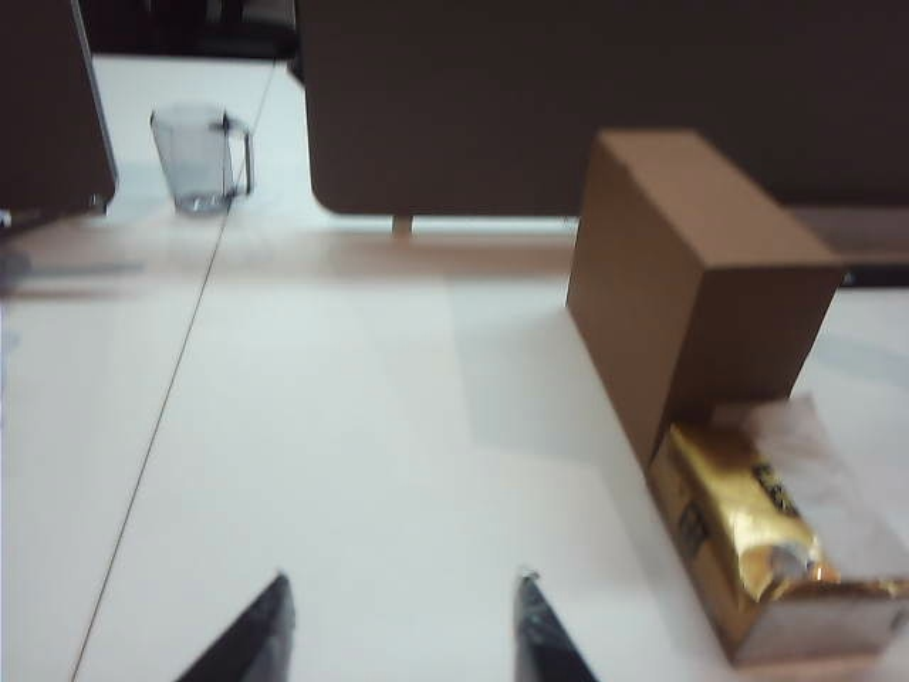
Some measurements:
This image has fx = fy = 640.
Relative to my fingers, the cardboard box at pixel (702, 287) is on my right.
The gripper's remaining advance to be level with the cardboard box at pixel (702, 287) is 289 mm.
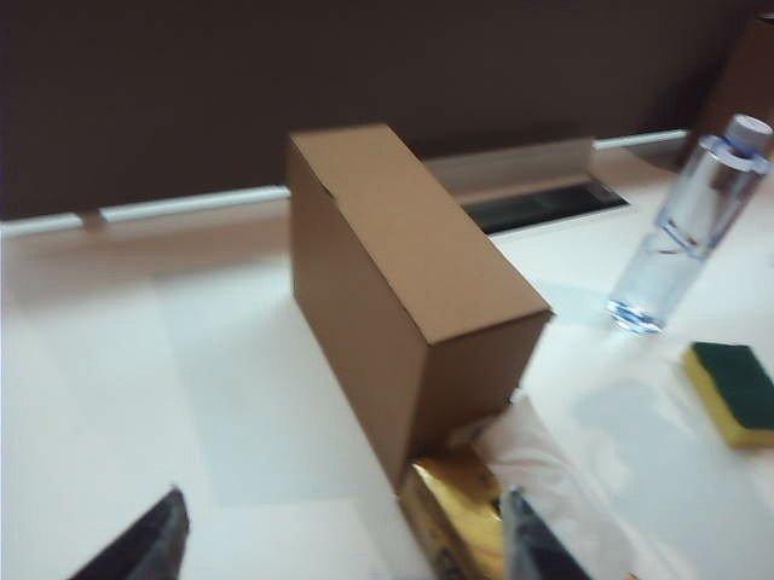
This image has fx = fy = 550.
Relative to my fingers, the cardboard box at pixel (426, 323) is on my right.
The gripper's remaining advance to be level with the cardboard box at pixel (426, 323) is 203 mm.
